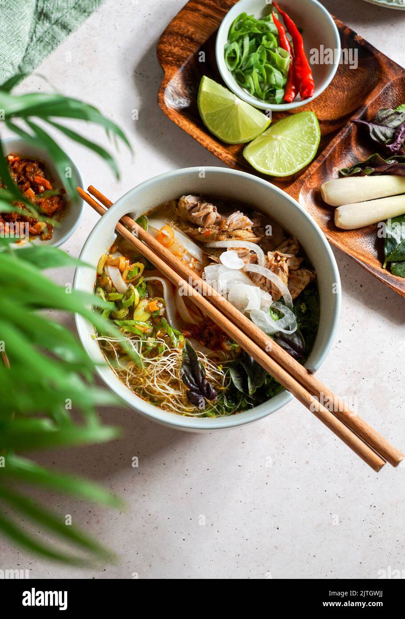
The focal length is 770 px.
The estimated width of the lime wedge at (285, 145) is 3.4 centimeters.
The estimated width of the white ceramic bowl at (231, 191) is 14.9 centimeters.
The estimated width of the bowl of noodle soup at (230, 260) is 15.4 centimeters.
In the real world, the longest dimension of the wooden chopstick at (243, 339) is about 22.2 centimeters.
